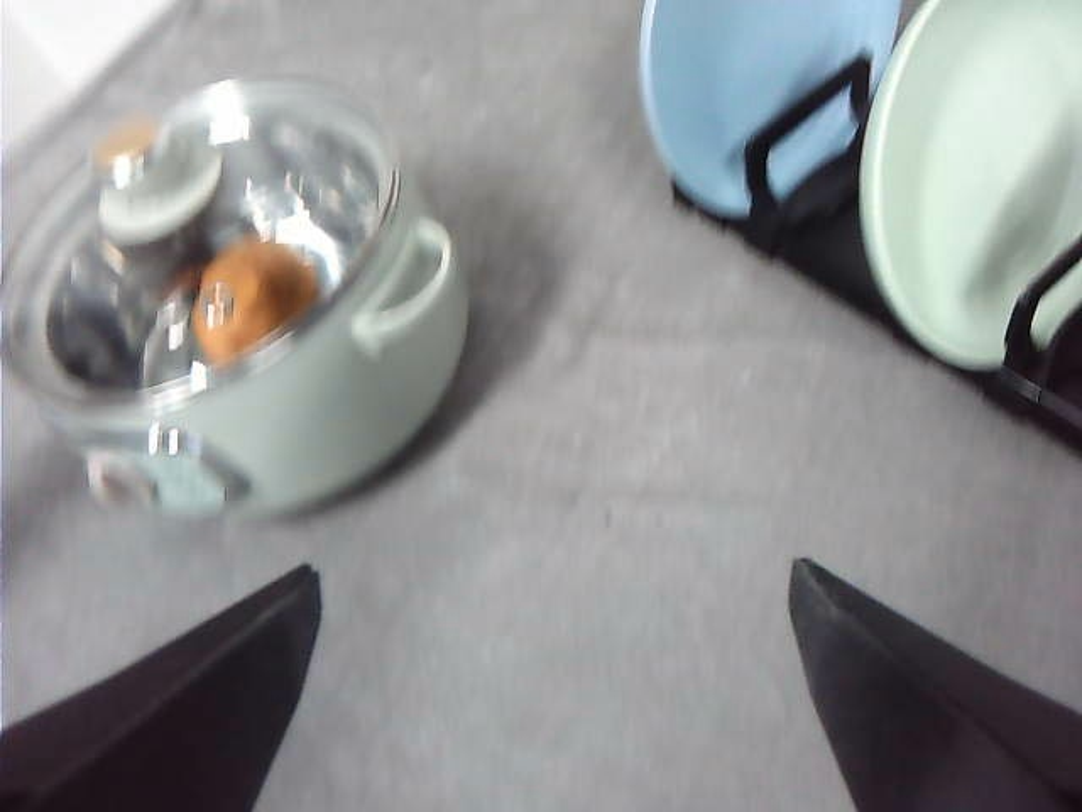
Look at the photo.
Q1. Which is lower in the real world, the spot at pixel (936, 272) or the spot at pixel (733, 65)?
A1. spot at pixel (936, 272)

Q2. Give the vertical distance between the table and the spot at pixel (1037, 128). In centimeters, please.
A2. 8.5

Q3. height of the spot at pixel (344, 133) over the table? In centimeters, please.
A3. 12.8

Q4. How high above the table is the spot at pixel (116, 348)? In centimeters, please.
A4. 7.3

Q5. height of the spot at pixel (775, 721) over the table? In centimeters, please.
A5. 0.0

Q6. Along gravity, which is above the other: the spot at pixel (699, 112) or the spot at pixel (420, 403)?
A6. spot at pixel (699, 112)

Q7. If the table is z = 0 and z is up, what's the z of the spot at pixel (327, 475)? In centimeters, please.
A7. 4.3

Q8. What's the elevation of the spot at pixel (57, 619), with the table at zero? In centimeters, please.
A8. 0.0

